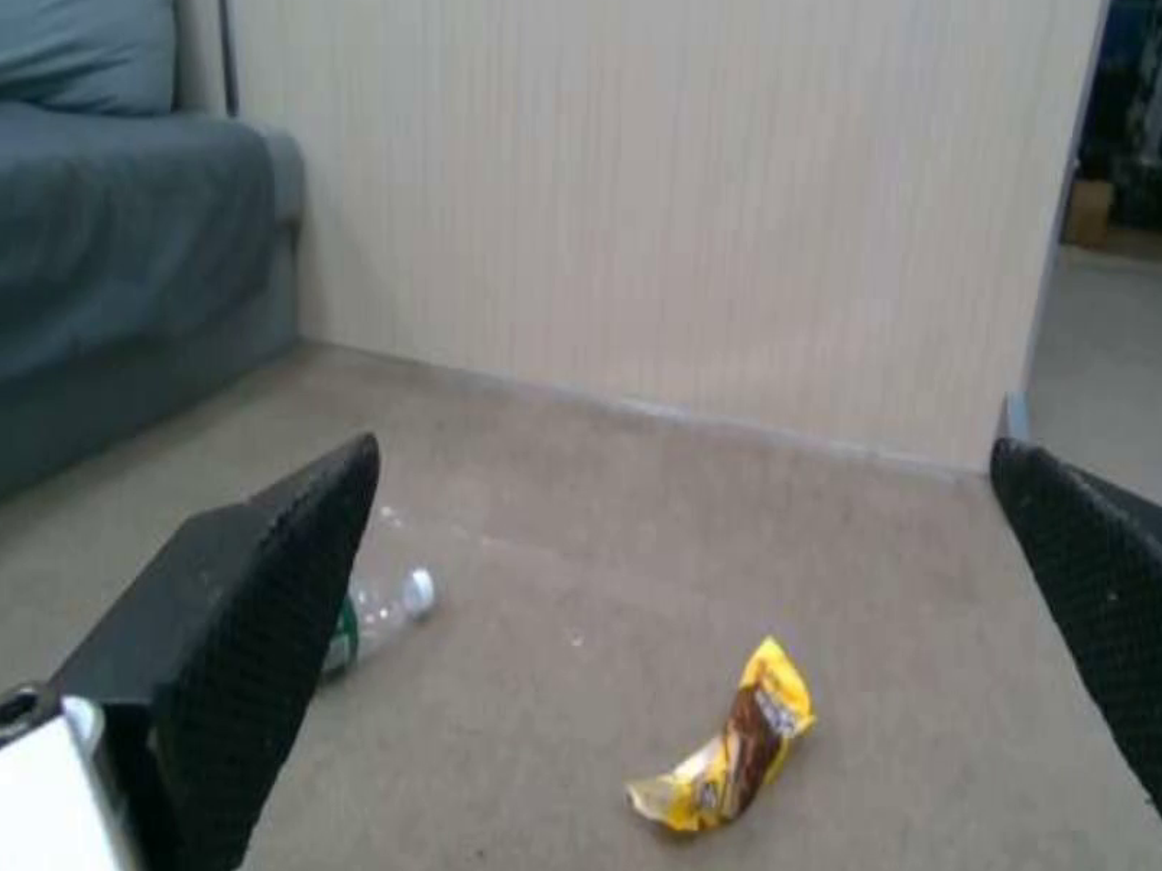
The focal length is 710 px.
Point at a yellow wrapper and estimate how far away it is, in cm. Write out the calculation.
Position in the image: (730, 759)
Edges: (661, 826), (801, 676)
Span in the image = √((801 - 661)² + (826 - 676)²) = 205 px
Physical span ≈ 16.6 cm
Depth = focal length · physical span / span in the image = 710 · 16.6 / 205 = 57.5 cm
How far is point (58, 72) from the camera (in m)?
1.064
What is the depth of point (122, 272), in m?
0.899
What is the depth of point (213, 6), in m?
1.230
